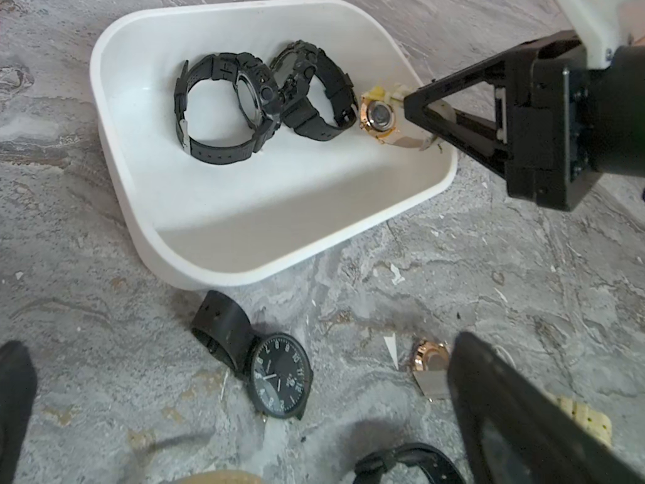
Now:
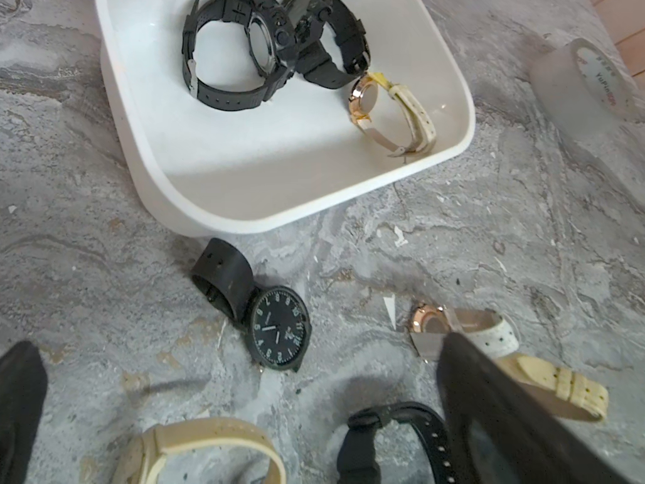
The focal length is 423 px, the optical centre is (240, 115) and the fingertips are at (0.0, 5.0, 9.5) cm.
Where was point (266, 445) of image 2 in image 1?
out of view
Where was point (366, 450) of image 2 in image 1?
out of view
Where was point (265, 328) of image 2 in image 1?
[266, 377]
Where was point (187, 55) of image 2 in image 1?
[179, 115]
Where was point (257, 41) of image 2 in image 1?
[244, 96]
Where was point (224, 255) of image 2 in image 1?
[221, 307]
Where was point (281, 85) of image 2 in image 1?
[269, 136]
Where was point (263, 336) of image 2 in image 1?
[265, 384]
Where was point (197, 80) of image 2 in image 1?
[189, 137]
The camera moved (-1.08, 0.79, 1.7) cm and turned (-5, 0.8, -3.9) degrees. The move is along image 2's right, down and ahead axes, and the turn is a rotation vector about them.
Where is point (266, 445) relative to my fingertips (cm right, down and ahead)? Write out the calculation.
Match in image 1: out of view, so can't triangulate
Depth by eye ~ 18.6 cm
Right of the camera ~ 1.2 cm
Down from the camera ~ 13.6 cm
From the fingertips = (right, down, depth) - fingertips = (1.2, 13.6, 18.6) - (0.0, 5.0, 9.5) = (1.2, 8.6, 9.1) cm
Between the fingers? no
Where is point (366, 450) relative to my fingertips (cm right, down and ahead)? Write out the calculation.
Match in image 1: out of view, so can't triangulate
Depth by eye ~ 20.9 cm
Right of the camera ~ 6.2 cm
Down from the camera ~ 15.5 cm
From the fingertips = (right, down, depth) - fingertips = (6.2, 15.5, 20.9) - (0.0, 5.0, 9.5) = (6.2, 10.5, 11.4) cm
Between the fingers? no
